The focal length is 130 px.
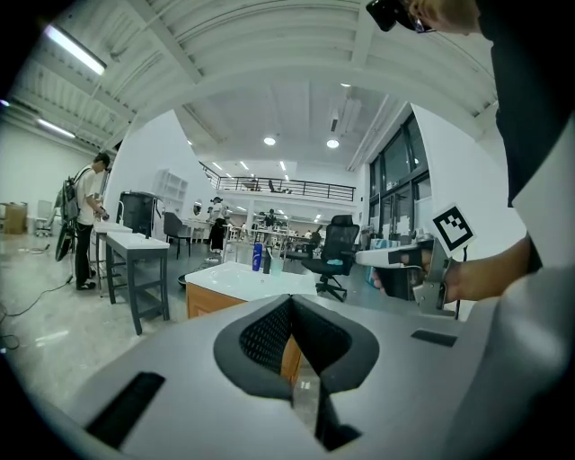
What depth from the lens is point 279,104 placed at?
3934mm

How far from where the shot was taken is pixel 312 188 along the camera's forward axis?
6.46m

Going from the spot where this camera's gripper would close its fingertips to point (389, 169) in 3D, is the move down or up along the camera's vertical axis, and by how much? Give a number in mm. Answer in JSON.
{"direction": "up", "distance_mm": 2099}

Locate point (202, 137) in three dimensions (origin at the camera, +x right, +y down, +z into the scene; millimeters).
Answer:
(-4433, -4724, 5552)

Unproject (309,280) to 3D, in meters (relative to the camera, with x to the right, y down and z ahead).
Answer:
(0.125, 0.307, 0.767)

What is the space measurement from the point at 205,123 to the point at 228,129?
3.765ft

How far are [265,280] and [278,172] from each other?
7227mm

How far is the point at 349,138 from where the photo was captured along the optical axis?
15.884 feet

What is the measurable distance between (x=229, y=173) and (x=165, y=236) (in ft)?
21.28

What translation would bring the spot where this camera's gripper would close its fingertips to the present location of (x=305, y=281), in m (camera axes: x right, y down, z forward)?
(0.089, 0.254, 0.645)

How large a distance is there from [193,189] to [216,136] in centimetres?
390.7

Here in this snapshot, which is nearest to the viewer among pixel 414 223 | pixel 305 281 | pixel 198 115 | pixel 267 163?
pixel 305 281

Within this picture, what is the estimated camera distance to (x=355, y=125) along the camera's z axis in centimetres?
408.1

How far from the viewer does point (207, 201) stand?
467.3cm

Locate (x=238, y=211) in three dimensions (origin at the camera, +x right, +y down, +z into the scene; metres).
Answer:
(-2.634, -0.921, 6.910)

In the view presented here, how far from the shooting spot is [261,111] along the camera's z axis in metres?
4.32

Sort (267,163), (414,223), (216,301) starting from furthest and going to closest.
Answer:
(267,163) → (414,223) → (216,301)

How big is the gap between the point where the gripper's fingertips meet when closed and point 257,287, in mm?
632

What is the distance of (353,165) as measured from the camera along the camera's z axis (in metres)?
5.72

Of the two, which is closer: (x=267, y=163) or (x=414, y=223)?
(x=414, y=223)

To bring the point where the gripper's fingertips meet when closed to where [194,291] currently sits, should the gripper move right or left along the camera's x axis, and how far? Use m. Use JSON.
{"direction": "left", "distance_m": 0.429}

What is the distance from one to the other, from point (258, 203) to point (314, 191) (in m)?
2.86

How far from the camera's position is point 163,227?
80.06 inches

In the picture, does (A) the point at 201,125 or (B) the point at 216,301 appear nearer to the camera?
(B) the point at 216,301

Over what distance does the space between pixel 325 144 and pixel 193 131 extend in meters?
6.48

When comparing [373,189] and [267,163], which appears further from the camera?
[267,163]

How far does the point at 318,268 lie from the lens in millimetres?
1429
